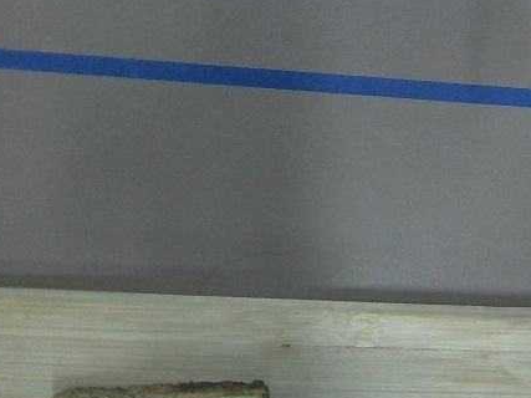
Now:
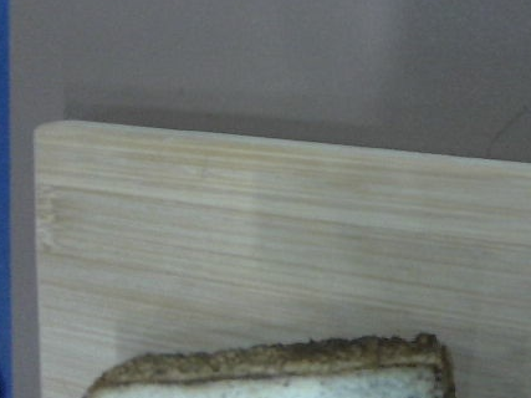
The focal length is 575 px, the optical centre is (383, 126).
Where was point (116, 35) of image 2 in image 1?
out of view
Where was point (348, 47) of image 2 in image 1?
[117, 236]
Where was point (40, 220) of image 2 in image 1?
out of view
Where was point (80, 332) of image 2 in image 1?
out of view
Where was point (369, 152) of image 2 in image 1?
[129, 299]
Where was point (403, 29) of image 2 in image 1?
[149, 226]
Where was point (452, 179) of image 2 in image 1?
[173, 312]
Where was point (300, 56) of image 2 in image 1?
[88, 241]
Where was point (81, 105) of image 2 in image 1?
out of view
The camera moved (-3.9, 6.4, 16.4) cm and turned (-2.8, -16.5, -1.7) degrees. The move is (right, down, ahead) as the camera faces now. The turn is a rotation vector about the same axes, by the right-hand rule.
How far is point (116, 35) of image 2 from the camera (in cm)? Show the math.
In image 1: out of view, so can't triangulate
Depth ≈ 19.3 cm
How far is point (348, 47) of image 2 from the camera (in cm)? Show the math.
In image 1: (117, 236)
Lens distortion: small
With the camera's turn undone = (117, 236) rotated by (2.8, 16.5, 1.7) degrees = (298, 194)
Parallax in y = 194 - 47 = 147 px
Pixels from centre = 194 - 126 = 68 px
Depth = (focal length · move down - pixels from centre · move ahead) / parallax = (575 · 6.4 - 68 · 16.4) / 147 = (3680 - 1115.2) / 147 = 2564.8 / 147 = 17.4 cm
